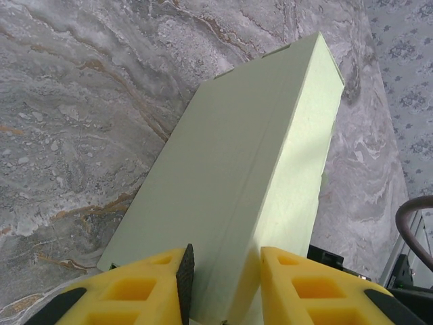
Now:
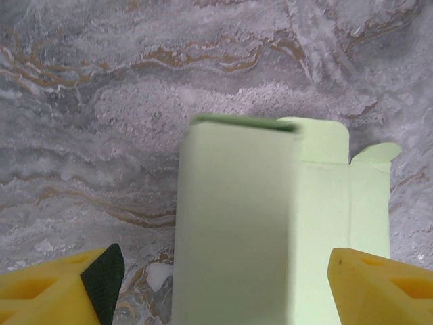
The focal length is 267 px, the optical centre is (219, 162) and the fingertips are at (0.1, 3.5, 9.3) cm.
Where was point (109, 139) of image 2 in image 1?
[161, 56]
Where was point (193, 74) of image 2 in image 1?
[229, 52]
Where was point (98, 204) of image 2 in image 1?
[135, 102]
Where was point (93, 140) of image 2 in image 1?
[150, 48]
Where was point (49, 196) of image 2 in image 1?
[95, 68]
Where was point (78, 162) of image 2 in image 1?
[132, 56]
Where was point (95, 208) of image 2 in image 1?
[131, 103]
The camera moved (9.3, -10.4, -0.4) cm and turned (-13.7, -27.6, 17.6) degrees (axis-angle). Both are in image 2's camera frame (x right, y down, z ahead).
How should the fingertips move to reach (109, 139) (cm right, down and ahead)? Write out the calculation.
Same point in image 1: (161, 56)
Lens distortion: small
Without the rotation = (161, 56) rotated by (13.7, 27.6, -17.6) degrees = (247, -19)
Shift in y = -19 - 139 = -158 px
Pixels from centre = -19 - 162 = -181 px
Depth = (focal length × move down - pixels from centre × move ahead) / shift = (267 × (-10.4) - (-181) × (-0.4)) / (-158) = (-2776.8 - 72.4) / (-158) = -2849.2 / (-158) = 18.0 cm
Right of the camera = (x - centre x) × depth / focal length = (109 - 219) × 18.0 / 267 = -7.4 cm
Down from the camera = (y - centre y) × depth / focal length = (139 - 162) × 18.0 / 267 = -1.6 cm
From the fingertips = (right, down, depth) - fingertips = (-7.4, -1.6, 18.0) - (0.1, 3.5, 9.3) = (-7.5, -5.1, 8.7) cm
Is that point where the fingertips would close? no
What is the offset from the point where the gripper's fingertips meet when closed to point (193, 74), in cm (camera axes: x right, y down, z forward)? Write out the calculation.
Same point in image 1: (229, 52)
Lens distortion: small
Without the rotation = (229, 52) rotated by (13.7, 27.6, -17.6) degrees = (324, -73)
Shift in y = -73 - 74 = -147 px
Pixels from centre = -73 - 162 = -235 px
Depth = (focal length × move down - pixels from centre × move ahead) / shift = (267 × (-10.4) - (-235) × (-0.4)) / (-147) = (-2776.8 - 94) / (-147) = -2870.8 / (-147) = 19.5 cm
Right of the camera = (x - centre x) × depth / focal length = (193 - 219) × 19.5 / 267 = -1.9 cm
Down from the camera = (y - centre y) × depth / focal length = (74 - 162) × 19.5 / 267 = -6.4 cm
From the fingertips = (right, down, depth) - fingertips = (-1.9, -6.4, 19.5) - (0.1, 3.5, 9.3) = (-2.0, -9.9, 10.2) cm
Is that point where the fingertips would close? no
